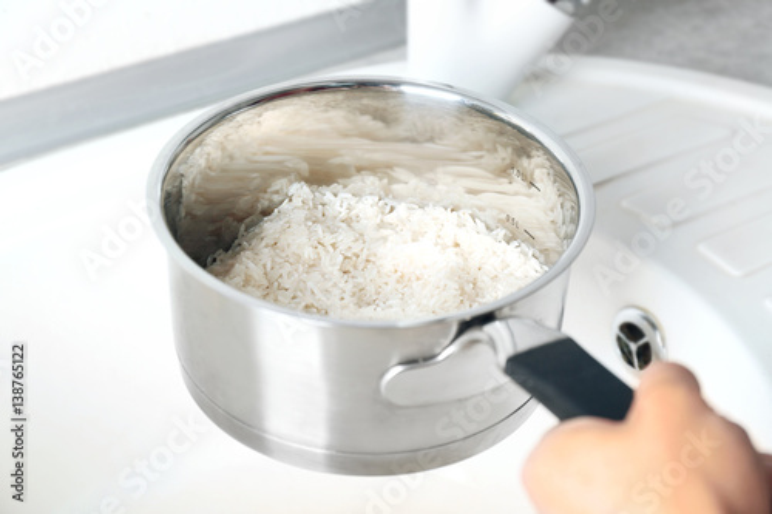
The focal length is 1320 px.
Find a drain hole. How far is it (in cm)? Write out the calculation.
Pixel: (638, 338)
Opposite edges: (626, 307), (647, 366)
Span in pixels = sqrt((647 - 626)^2 + (366 - 307)^2) = 63 px
Physical span ≈ 2.9 cm
Depth = focal length * physical span / span in pixels = 1320 * 2.9 / 63 = 60.8 cm
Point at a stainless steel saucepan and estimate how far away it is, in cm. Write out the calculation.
Pixel: (366, 360)
Opposite edges: (153, 175), (621, 415)
Span in pixels = sqrt((621 - 153)^2 + (415 - 175)^2) = 526 px
Physical span ≈ 18.6 cm
Depth = focal length * physical span / span in pixels = 1320 * 18.6 / 526 = 46.7 cm
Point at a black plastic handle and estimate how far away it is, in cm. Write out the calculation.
Pixel: (570, 382)
Opposite edges: (510, 357), (629, 406)
Span in pixels = sqrt((629 - 510)^2 + (406 - 357)^2) = 129 px
Physical span ≈ 4.0 cm
Depth = focal length * physical span / span in pixels = 1320 * 4.0 / 129 = 40.9 cm
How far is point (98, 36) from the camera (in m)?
0.644
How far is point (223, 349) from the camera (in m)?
0.467
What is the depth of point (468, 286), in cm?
53.7
